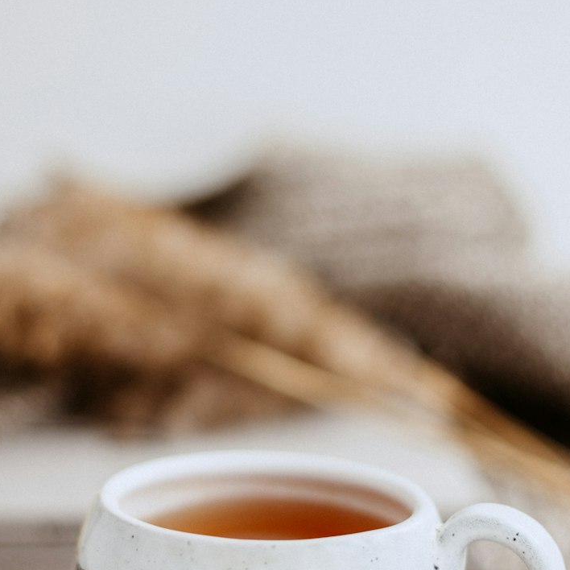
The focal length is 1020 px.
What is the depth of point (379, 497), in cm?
27.3
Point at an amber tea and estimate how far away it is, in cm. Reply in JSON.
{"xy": [275, 519], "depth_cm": 29.2}
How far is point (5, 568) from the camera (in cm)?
36.8
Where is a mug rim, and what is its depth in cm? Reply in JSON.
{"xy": [264, 467], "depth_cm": 28.9}
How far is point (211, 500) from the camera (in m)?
0.29
